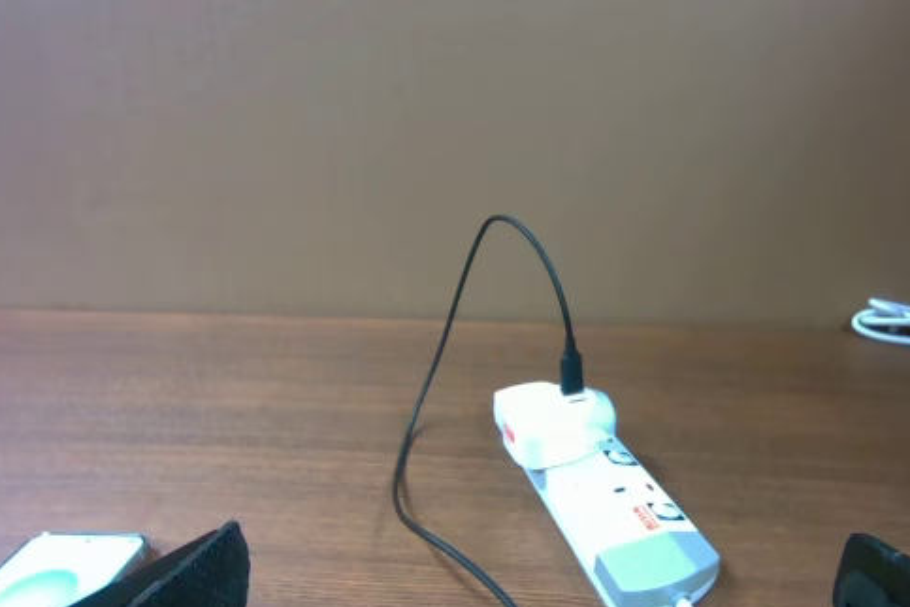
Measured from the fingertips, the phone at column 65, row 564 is 35 cm away.
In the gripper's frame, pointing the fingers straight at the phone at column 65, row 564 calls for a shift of 25 cm to the left and 17 cm down.
